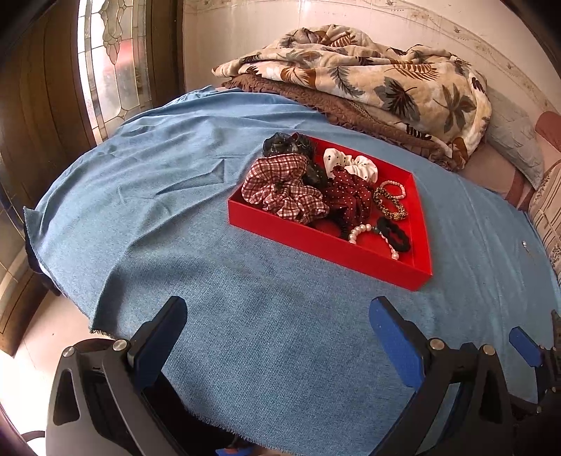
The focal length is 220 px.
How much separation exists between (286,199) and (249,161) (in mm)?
168

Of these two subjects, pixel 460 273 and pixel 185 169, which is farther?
pixel 185 169

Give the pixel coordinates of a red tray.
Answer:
(316,244)

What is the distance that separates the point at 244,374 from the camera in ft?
0.482

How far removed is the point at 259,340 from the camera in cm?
16.5

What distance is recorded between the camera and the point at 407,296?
0.662ft

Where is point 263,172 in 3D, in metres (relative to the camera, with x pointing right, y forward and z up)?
(-0.015, 0.211, 0.064)

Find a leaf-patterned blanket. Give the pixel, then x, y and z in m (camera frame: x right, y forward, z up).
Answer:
(368, 77), at (0.245, 0.434, 0.430)

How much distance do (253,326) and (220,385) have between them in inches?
2.41

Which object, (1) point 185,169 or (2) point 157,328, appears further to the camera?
(1) point 185,169

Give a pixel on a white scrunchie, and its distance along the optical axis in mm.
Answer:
(351,163), 333 mm

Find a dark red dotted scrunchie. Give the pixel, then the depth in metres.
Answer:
(351, 196), 0.265 metres

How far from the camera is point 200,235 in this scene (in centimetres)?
22.8

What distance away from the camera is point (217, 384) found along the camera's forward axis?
14.0cm

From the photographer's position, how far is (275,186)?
0.703ft

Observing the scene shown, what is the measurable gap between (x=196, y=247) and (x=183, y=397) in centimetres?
15.1

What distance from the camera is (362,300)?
197 mm

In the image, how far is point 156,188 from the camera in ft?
0.911

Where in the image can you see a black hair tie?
[394,233]

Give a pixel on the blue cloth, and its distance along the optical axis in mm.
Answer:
(175, 218), 235 mm

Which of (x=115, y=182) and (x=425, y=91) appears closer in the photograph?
(x=115, y=182)

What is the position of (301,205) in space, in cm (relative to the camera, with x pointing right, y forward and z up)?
(2.3, 22.1, 3.1)

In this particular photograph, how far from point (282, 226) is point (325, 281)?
71mm
